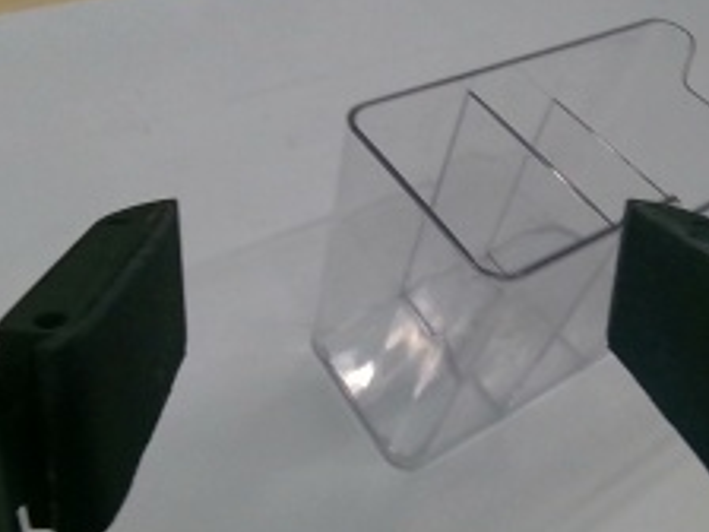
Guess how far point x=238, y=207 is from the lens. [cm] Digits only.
28.0

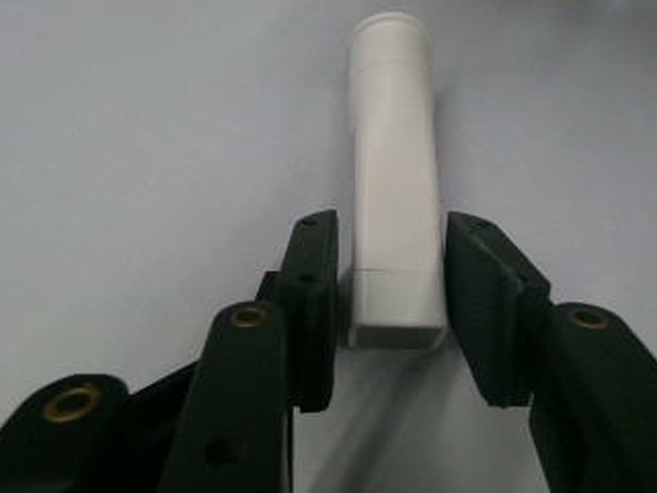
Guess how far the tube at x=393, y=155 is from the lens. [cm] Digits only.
9.9

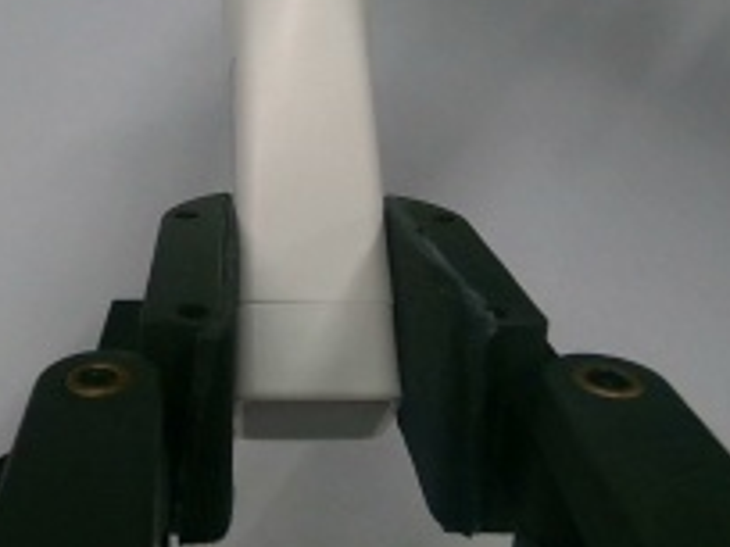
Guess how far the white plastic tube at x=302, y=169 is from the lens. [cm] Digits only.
9.9

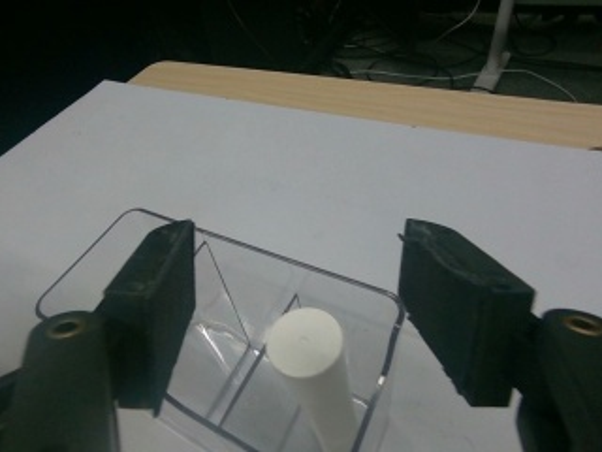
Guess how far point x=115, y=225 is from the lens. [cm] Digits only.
17.6

